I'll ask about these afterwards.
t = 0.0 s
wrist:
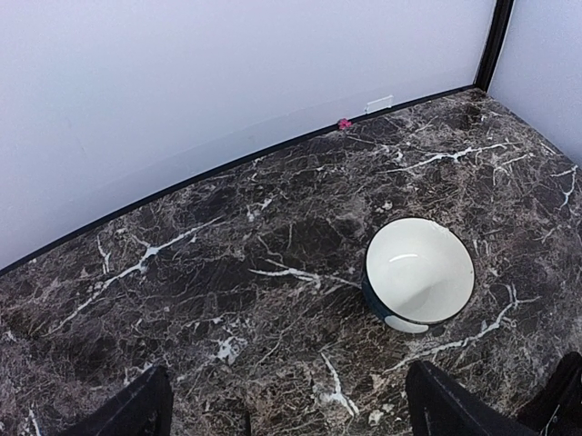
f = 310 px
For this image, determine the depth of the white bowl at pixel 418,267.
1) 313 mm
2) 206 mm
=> 1) 313 mm
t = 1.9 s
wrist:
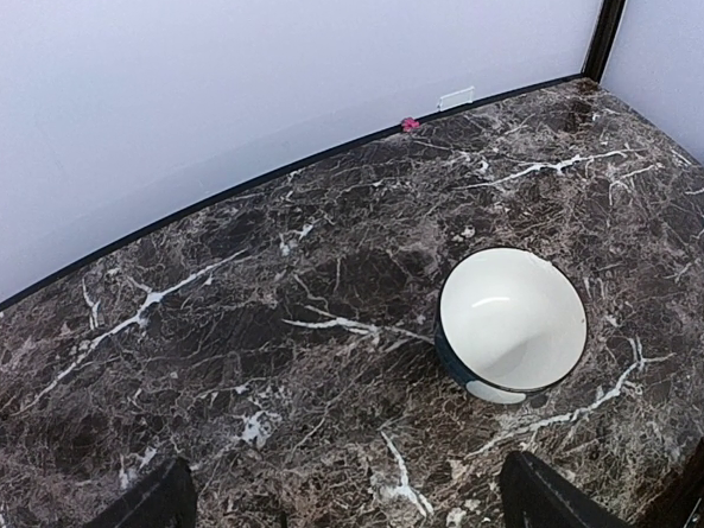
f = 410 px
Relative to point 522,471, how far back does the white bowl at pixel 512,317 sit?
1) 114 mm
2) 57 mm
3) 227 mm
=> 3) 227 mm
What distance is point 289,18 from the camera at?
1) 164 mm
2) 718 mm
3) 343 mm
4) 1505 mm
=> 3) 343 mm
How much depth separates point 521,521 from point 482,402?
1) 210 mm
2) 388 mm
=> 1) 210 mm
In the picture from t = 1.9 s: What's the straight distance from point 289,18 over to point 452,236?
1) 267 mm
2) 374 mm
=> 1) 267 mm
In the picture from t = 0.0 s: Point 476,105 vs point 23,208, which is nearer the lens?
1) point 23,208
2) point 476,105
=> 1) point 23,208
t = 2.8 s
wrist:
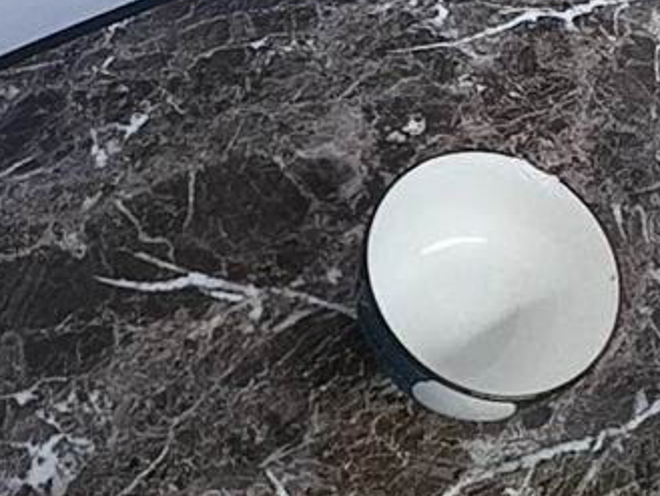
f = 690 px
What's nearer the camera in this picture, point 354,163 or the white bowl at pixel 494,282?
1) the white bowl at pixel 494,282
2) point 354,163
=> 1) the white bowl at pixel 494,282
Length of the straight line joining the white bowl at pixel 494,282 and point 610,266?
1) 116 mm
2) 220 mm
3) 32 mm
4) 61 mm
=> 4) 61 mm
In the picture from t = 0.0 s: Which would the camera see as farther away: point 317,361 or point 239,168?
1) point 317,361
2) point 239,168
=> 2) point 239,168
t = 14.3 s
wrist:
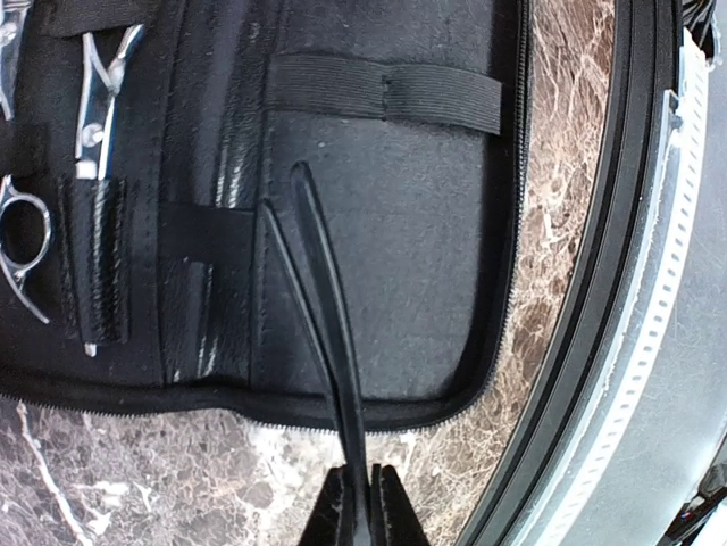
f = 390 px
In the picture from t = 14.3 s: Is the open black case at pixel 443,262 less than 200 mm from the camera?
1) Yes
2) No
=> 1) Yes
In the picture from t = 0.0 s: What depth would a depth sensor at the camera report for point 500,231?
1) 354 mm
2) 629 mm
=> 1) 354 mm
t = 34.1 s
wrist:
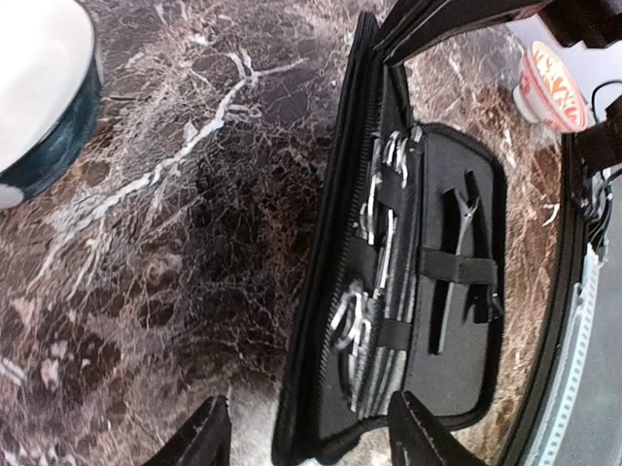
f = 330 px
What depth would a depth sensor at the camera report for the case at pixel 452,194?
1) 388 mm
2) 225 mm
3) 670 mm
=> 2) 225 mm
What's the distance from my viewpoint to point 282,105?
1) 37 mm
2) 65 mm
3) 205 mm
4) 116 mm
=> 3) 205 mm
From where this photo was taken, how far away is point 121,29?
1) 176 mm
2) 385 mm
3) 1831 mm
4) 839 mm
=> 1) 176 mm
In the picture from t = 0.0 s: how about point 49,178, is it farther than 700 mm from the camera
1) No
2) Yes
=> 1) No
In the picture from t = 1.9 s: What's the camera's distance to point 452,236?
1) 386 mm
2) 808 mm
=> 1) 386 mm
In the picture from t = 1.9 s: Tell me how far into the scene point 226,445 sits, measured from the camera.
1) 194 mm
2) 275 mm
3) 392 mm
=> 2) 275 mm
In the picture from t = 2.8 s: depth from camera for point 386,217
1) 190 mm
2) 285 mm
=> 2) 285 mm
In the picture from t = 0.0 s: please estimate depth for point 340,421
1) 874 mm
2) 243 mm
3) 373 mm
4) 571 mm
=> 2) 243 mm
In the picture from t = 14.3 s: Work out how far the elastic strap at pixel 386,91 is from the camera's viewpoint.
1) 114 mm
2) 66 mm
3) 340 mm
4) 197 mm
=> 1) 114 mm
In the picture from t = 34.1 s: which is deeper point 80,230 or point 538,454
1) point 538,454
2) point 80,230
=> 1) point 538,454
